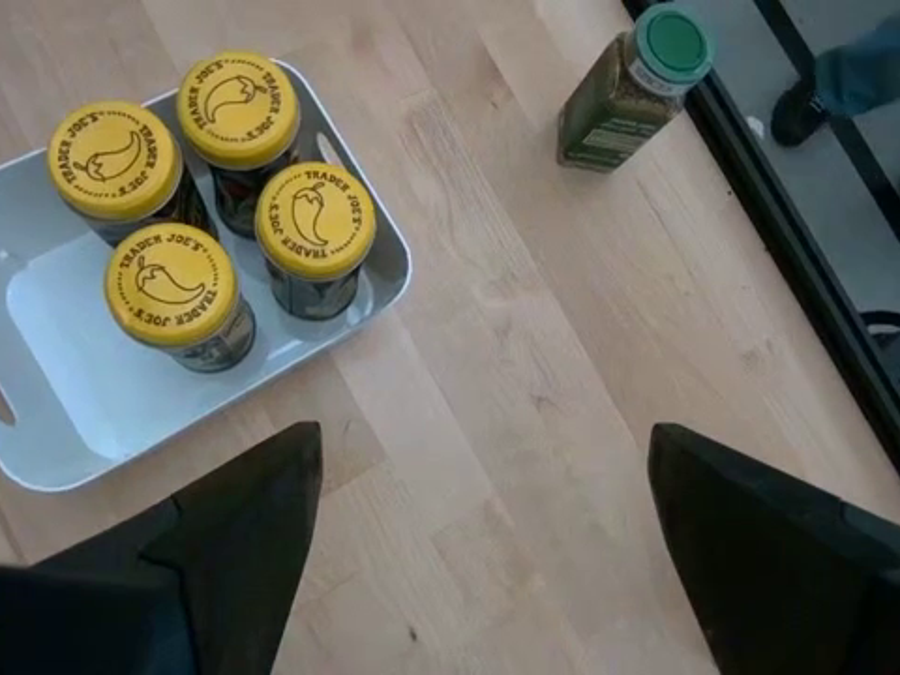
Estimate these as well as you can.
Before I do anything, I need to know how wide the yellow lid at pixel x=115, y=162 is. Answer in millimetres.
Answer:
50
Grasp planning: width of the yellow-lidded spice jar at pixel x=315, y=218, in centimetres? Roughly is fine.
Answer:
5
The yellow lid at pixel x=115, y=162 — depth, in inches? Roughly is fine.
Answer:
9
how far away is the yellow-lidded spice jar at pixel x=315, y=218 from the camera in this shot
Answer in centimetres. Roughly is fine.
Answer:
25
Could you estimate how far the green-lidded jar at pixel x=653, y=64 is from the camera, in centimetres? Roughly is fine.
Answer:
30
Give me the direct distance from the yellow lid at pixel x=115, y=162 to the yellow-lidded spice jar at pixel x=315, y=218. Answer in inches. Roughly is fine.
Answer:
3
